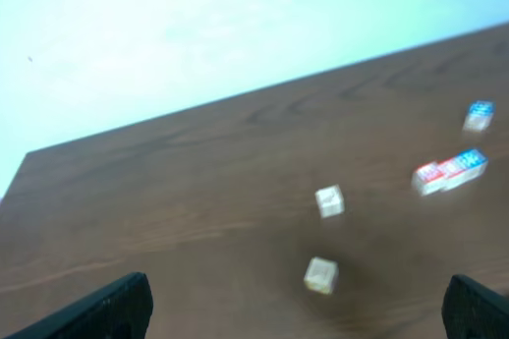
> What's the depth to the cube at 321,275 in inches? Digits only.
15.2
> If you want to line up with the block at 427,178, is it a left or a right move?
right
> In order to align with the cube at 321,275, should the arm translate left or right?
right
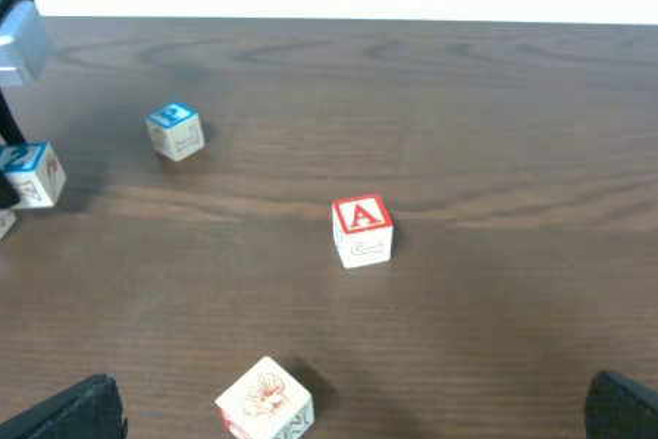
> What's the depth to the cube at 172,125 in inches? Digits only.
13.8
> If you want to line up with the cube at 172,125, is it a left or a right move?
left
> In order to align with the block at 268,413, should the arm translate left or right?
left
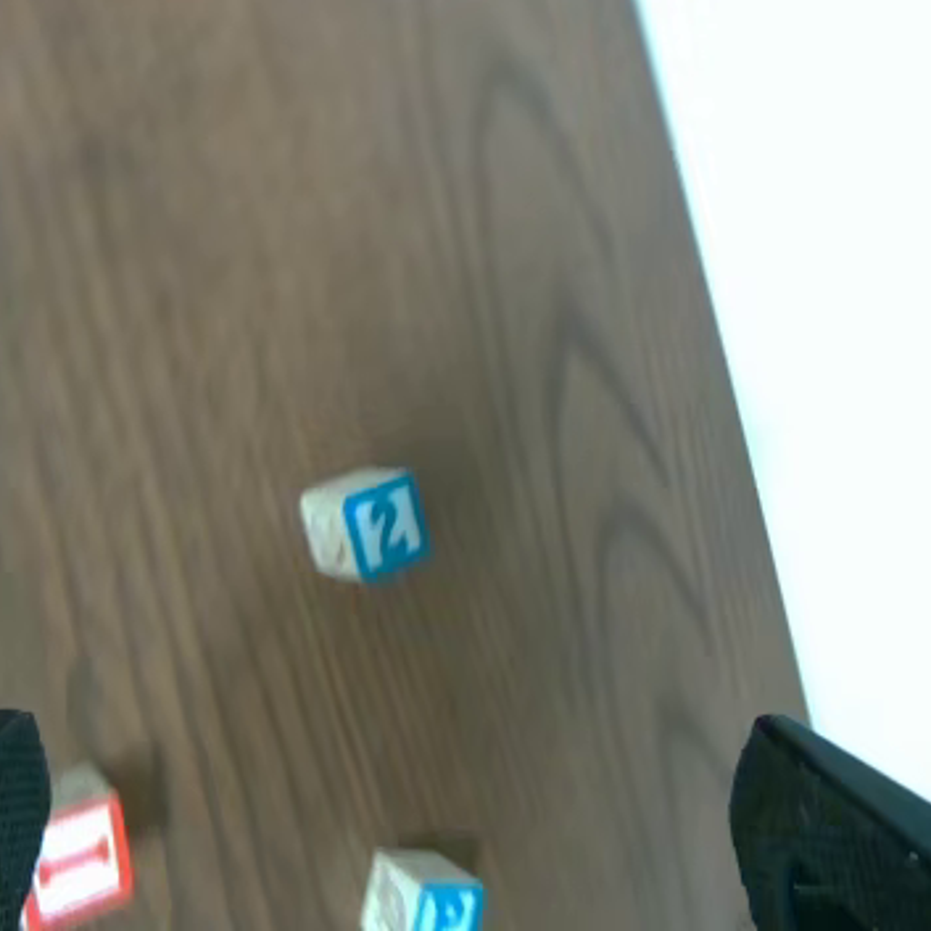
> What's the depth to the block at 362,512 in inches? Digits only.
11.3
